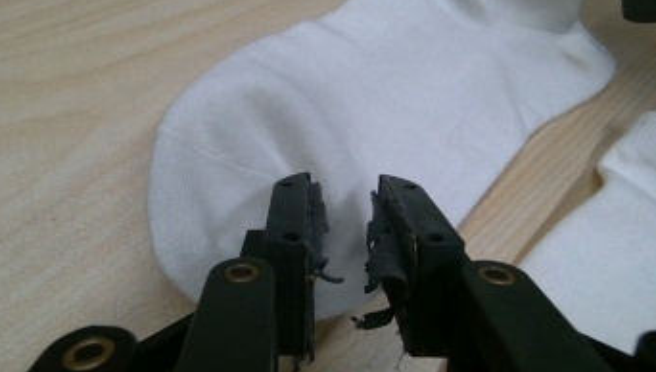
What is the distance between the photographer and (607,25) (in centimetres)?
19.1

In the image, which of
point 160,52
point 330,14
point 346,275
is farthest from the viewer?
point 330,14

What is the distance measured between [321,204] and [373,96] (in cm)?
5.7

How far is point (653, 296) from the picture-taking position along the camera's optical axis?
0.440 feet

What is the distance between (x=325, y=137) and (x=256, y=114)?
1.9cm

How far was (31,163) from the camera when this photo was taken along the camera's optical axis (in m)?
0.105

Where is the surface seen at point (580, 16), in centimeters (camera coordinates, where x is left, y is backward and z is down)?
(-11.2, -18.9, -7.5)

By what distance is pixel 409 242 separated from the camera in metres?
0.077

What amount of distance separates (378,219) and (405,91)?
0.067 m

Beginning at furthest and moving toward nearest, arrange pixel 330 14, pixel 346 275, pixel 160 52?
pixel 330 14 > pixel 160 52 > pixel 346 275

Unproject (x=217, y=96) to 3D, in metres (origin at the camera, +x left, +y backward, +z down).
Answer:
(0.029, -0.107, -0.023)

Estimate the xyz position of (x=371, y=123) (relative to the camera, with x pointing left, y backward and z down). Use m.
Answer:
(-0.014, -0.135, -0.020)

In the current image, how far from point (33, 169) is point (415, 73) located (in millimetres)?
122

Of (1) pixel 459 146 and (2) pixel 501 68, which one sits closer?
(1) pixel 459 146

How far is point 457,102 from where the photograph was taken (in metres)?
0.150

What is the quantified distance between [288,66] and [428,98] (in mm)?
51

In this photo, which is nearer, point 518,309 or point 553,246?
point 518,309

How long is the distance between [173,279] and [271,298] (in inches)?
1.65

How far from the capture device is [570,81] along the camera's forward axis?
0.553 feet

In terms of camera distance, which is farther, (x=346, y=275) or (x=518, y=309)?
(x=346, y=275)

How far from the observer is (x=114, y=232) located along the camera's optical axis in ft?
0.337

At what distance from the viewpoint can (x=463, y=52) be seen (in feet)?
0.526

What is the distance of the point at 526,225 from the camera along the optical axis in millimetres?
135
